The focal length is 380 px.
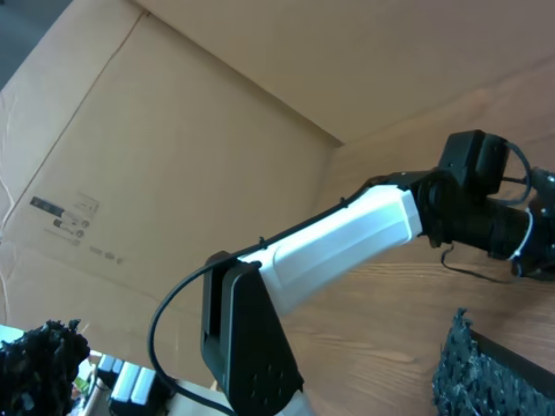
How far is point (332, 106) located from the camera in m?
0.991

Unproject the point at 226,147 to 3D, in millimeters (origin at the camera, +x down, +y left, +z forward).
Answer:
(-166, 141, 1024)

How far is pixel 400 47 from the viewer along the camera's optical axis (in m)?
0.747

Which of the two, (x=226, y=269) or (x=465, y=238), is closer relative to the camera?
(x=226, y=269)

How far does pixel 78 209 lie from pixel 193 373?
48.2cm

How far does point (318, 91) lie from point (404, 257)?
1.539 feet

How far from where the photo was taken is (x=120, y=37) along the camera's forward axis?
3.031 feet

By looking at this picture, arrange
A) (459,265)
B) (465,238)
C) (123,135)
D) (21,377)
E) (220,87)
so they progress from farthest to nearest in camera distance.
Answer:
(220,87) → (123,135) → (459,265) → (465,238) → (21,377)

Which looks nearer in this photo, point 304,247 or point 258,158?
point 304,247

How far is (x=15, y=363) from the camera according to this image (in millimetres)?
70

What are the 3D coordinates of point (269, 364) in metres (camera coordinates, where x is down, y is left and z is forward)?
(0.132, 0.006, 0.316)

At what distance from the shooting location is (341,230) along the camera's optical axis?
14.32 inches

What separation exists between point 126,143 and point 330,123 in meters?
0.545

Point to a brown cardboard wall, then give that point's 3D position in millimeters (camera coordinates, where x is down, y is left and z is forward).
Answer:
(185, 138), at (-183, 240, 971)

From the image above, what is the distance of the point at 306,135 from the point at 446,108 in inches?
17.32

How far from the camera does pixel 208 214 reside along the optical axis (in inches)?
38.31

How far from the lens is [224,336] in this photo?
0.311 metres

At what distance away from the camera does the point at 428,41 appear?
0.709 meters
